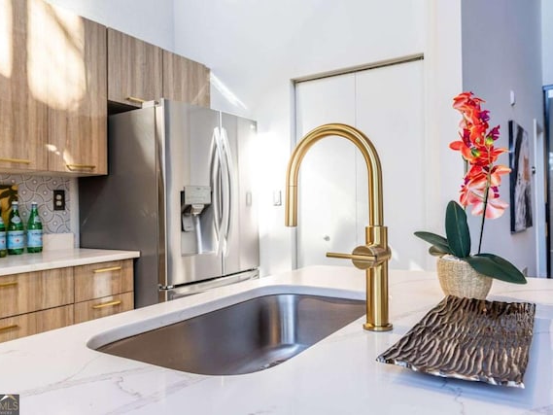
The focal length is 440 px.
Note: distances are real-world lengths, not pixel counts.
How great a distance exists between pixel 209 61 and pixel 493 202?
9.53ft

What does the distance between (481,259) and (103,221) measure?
2.28 m

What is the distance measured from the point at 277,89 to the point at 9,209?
1.88 m

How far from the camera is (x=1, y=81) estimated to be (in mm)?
2057

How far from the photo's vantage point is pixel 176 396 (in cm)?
55

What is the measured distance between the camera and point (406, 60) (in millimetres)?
2699

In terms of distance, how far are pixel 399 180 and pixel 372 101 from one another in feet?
1.79

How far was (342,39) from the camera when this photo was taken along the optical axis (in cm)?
288

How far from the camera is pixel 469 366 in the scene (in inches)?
22.9

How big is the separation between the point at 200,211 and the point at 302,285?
1.49 metres

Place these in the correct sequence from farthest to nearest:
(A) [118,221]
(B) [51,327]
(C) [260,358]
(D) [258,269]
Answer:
(D) [258,269]
(A) [118,221]
(B) [51,327]
(C) [260,358]

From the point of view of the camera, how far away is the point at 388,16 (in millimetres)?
2693

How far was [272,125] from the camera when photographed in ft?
10.4

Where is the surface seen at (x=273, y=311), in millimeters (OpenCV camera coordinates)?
(-8, 294, 1231)

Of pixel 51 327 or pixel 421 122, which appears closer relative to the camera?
pixel 51 327

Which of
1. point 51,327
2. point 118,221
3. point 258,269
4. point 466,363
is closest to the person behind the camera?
point 466,363

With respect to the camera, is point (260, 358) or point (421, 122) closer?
point (260, 358)

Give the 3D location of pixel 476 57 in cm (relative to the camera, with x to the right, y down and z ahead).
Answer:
(116, -86, 254)

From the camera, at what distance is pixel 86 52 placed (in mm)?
2462

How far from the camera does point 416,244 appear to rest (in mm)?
2669

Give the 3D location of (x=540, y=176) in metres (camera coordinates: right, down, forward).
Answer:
(3.08, -0.36, 5.13)

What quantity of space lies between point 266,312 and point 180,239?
137cm

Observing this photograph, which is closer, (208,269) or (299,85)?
(208,269)
